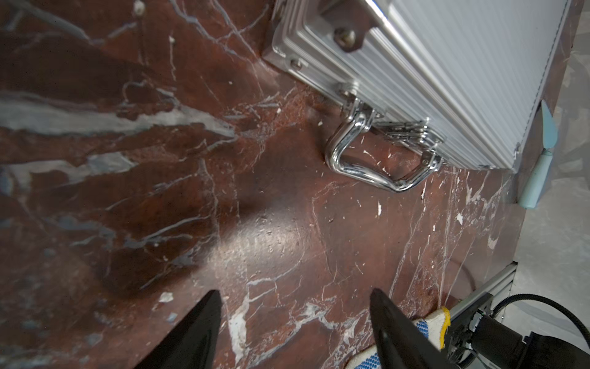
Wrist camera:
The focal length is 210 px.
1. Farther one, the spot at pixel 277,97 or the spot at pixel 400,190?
the spot at pixel 400,190
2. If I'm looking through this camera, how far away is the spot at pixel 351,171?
approximately 5.7 in
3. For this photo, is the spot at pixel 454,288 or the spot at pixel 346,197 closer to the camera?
the spot at pixel 346,197
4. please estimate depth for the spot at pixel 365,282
approximately 7.7 in
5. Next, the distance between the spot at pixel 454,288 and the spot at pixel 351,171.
approximately 13.0 in
